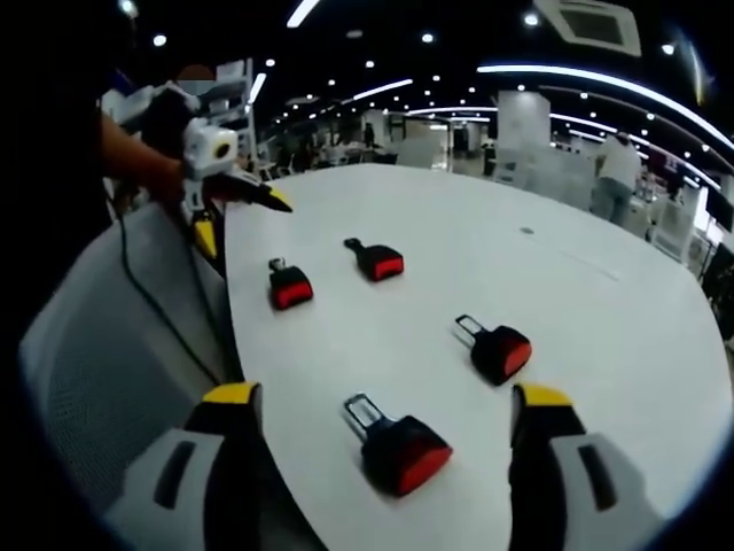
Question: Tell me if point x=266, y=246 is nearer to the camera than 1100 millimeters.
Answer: Yes.

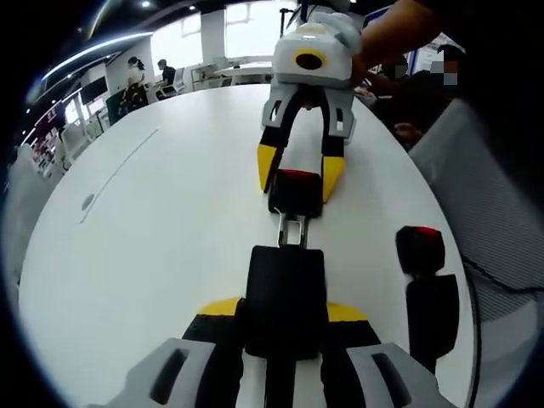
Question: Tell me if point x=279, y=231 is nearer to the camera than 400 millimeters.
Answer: Yes.

